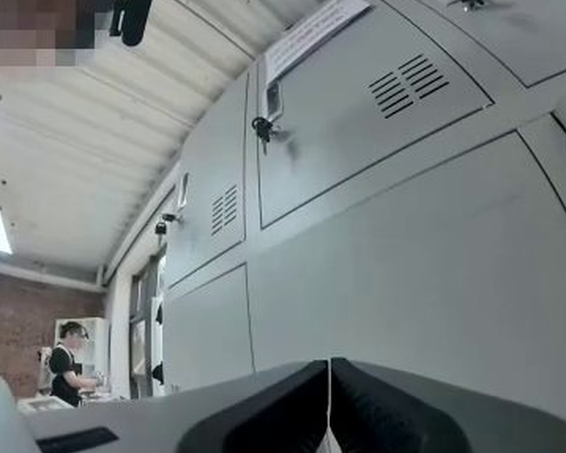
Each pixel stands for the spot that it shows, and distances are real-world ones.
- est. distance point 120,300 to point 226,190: 389.2 centimeters.
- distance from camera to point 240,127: 42.0 centimeters.
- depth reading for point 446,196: 14.2 centimeters.
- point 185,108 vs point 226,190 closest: Point 226,190.
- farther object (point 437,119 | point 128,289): Point 128,289.
